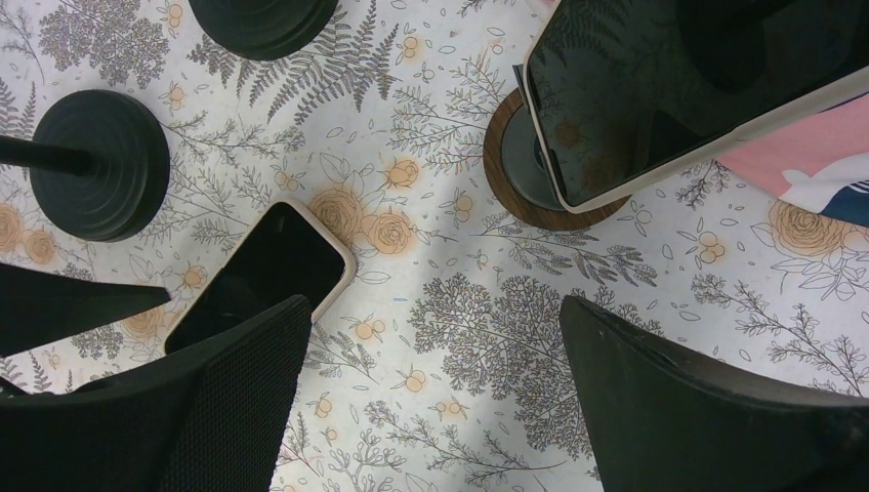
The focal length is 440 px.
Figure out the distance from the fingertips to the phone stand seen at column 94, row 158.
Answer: 307mm
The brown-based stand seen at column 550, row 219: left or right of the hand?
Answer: Right
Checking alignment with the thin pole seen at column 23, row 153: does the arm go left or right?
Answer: Left
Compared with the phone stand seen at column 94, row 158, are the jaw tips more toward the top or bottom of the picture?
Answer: Bottom
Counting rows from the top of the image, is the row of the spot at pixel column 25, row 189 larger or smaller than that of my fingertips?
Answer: Smaller
